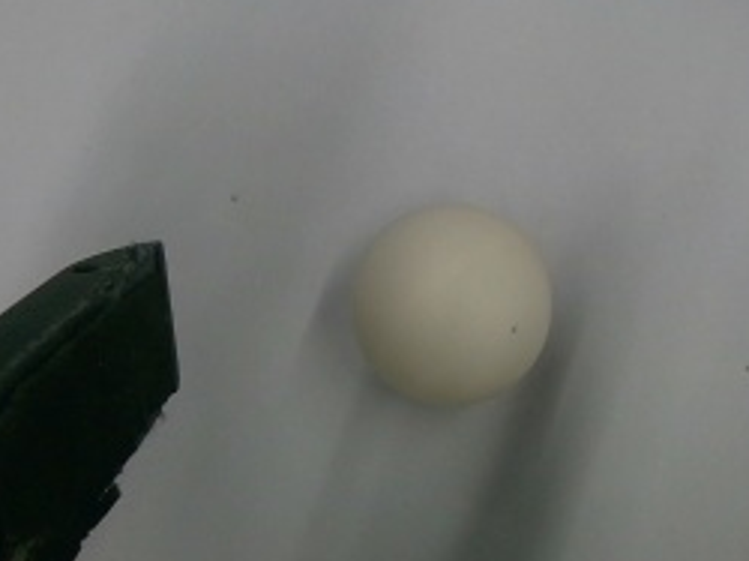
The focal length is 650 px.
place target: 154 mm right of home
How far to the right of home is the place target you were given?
154 mm
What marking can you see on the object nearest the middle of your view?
It is plain except for a tiny dark speck towards its lower right.
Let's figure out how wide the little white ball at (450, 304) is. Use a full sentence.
The little white ball at (450, 304) measures 37 mm across.
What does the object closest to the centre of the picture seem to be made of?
Probably smooth plastic
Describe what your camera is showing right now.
A cream-white ball rests on a pale grey surface with soft shadows around it, and a dark, angular gripper finger comes in from the left.
